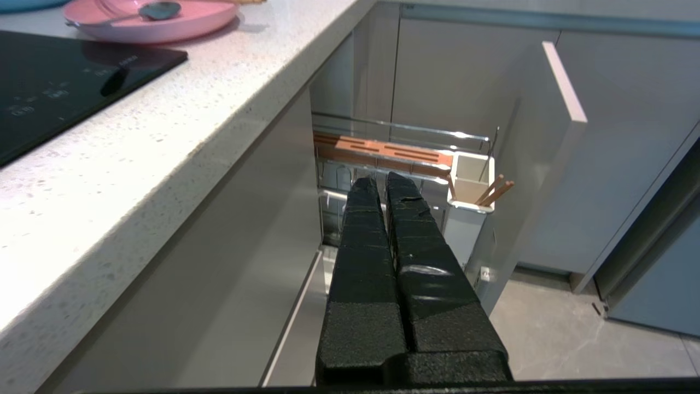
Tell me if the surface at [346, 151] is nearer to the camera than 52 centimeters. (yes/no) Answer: No
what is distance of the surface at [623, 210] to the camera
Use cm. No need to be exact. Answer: About 88 centimeters
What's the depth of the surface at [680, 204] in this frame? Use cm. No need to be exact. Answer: About 80 centimeters
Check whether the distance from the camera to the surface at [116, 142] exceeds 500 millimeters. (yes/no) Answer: No
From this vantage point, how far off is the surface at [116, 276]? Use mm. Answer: About 190 millimeters
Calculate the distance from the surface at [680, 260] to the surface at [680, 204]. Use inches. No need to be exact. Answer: About 6 inches
